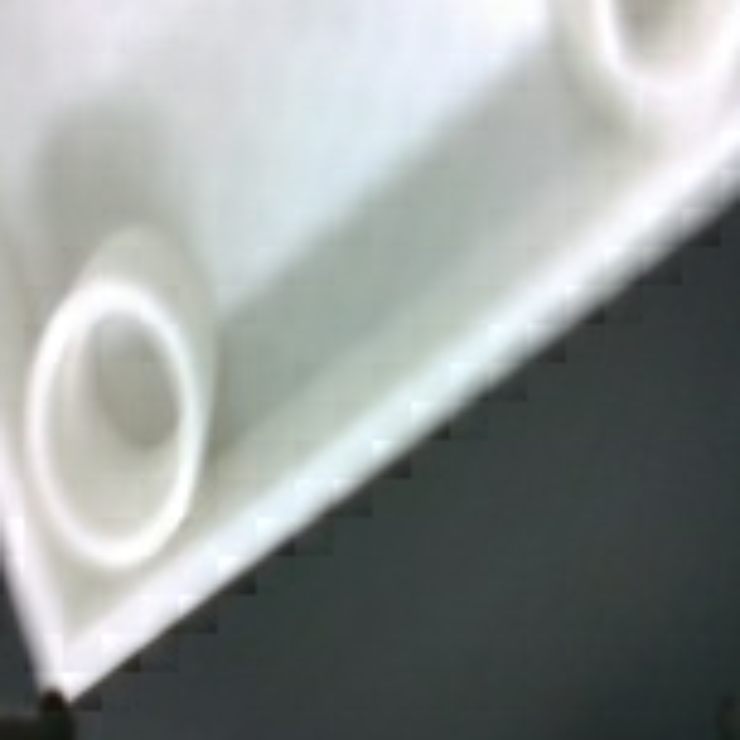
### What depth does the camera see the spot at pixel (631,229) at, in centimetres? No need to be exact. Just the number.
14

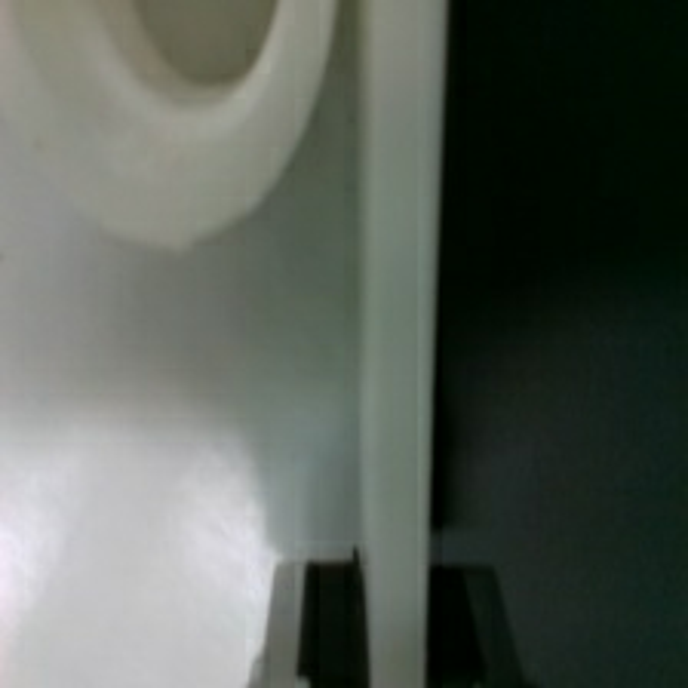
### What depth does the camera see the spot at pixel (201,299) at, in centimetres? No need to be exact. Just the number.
8

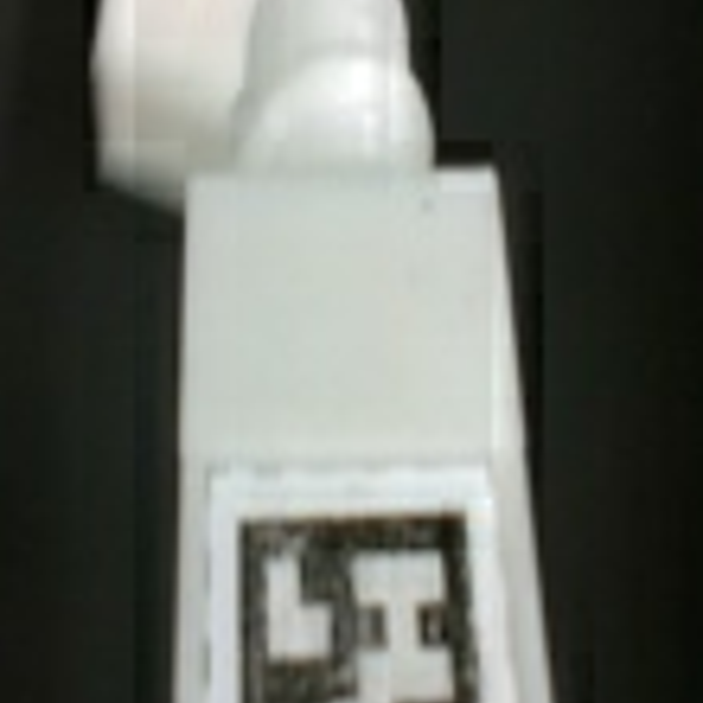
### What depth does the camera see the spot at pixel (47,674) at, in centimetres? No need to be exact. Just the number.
19

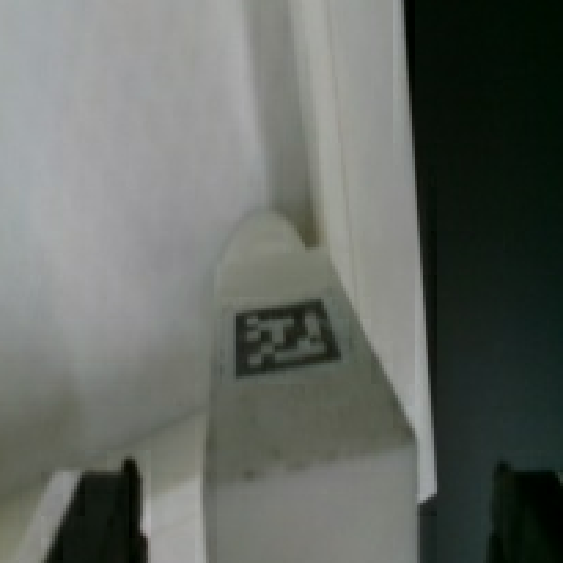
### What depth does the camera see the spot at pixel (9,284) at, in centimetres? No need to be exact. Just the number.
14

